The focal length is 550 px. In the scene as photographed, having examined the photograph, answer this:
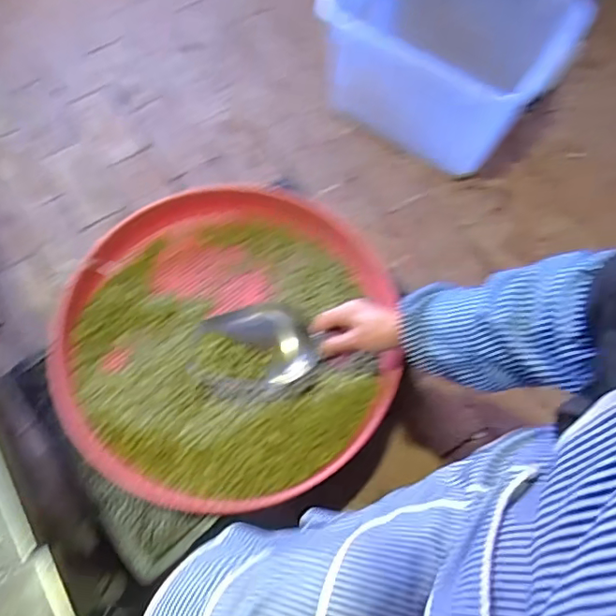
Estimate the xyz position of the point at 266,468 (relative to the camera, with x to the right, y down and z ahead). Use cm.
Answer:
(-5.9, 22.5, 75.1)

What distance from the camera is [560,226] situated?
1313 millimetres

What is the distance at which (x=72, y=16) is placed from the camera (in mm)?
1391

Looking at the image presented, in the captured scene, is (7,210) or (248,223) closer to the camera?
(248,223)

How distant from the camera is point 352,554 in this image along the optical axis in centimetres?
48.2

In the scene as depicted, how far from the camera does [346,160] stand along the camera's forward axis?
134.7 cm

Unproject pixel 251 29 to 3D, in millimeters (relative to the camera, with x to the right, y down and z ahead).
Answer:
(-154, -737, 1500)

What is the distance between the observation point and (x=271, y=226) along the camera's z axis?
3.168ft

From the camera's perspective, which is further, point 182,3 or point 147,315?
point 182,3

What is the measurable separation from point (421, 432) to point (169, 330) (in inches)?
21.22

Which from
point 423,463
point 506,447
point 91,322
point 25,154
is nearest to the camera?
point 506,447

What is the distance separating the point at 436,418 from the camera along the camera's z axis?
1.096m

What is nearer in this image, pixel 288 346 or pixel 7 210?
pixel 288 346

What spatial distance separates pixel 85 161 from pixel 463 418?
3.413 ft

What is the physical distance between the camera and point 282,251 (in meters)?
0.949

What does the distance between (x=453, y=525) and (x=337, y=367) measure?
38.9 centimetres

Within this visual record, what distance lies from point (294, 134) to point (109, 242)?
69.1 cm

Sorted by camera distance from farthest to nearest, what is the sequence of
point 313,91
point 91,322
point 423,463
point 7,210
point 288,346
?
point 313,91 > point 7,210 > point 423,463 > point 91,322 > point 288,346

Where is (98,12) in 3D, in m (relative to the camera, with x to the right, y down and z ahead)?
(-0.533, -0.747, 1.405)

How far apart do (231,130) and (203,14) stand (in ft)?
1.122

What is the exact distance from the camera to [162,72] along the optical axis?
4.654ft

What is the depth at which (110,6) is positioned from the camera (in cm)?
140.7

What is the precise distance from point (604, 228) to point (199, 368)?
1.050 metres
